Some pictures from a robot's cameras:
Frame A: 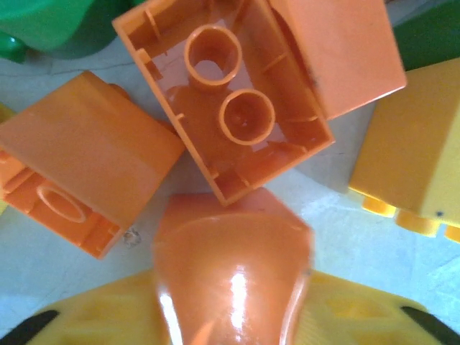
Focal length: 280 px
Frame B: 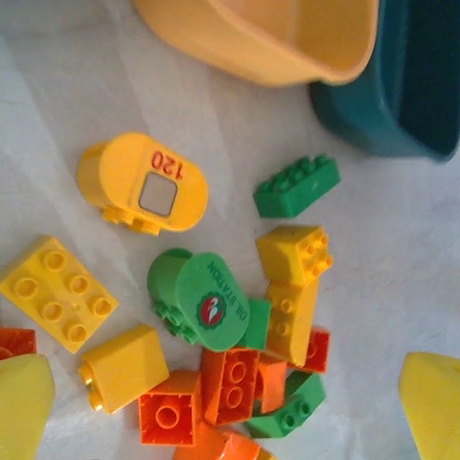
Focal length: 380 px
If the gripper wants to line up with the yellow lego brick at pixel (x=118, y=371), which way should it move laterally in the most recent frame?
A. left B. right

A. left

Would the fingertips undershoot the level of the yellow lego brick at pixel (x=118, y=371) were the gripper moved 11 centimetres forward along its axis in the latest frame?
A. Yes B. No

B. No

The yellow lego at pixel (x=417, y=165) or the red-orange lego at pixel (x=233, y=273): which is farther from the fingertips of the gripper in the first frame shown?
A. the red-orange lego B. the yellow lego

B. the yellow lego

